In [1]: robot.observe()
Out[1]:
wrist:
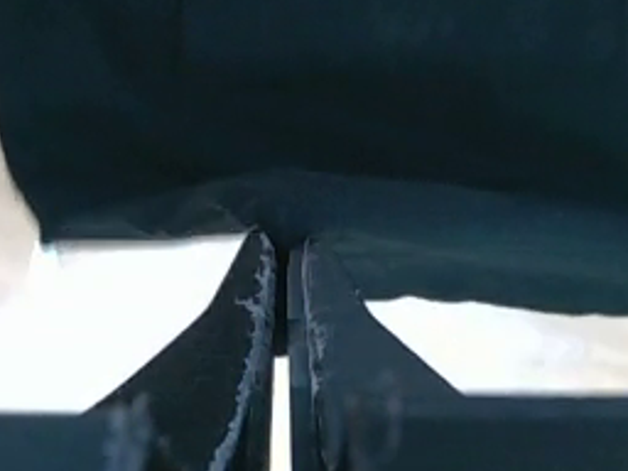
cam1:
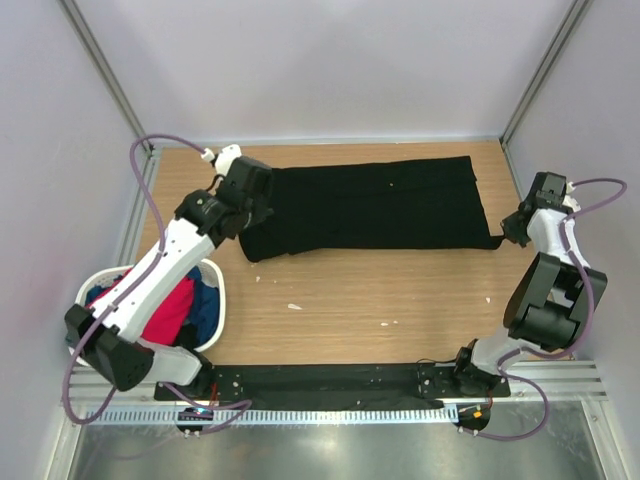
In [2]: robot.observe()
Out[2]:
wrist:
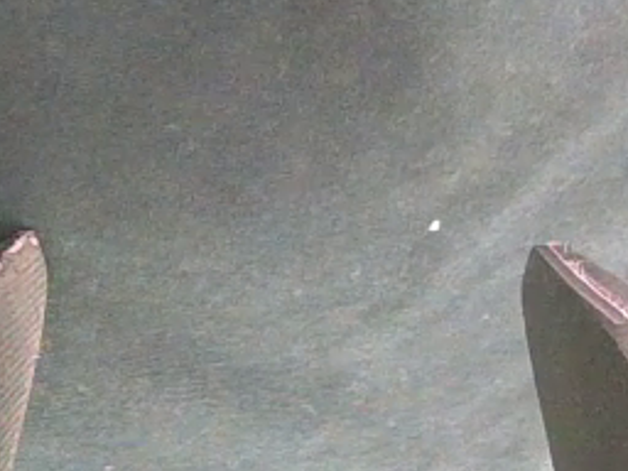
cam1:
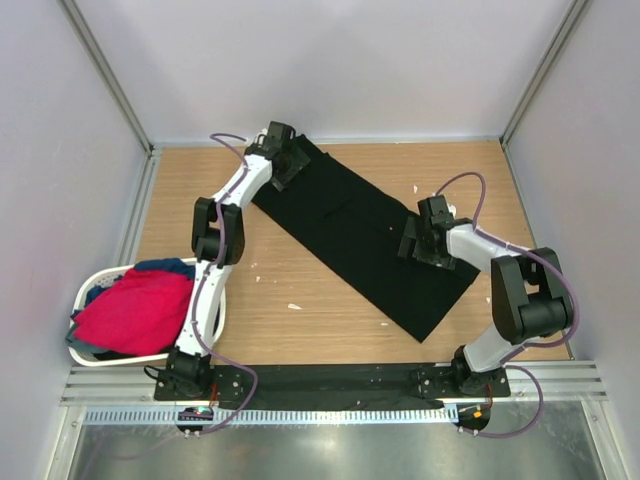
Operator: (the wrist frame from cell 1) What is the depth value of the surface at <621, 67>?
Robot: 415mm.
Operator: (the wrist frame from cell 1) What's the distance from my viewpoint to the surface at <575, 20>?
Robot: 406mm.
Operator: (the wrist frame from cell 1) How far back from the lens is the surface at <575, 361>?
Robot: 431mm.
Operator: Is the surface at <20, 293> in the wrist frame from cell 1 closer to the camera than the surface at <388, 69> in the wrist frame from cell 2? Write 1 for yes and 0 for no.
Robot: 0
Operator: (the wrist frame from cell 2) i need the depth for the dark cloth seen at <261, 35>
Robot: 148mm.
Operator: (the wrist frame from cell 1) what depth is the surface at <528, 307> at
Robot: 420mm.
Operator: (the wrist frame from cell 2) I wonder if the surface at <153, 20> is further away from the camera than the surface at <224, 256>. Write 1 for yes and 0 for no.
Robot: 0
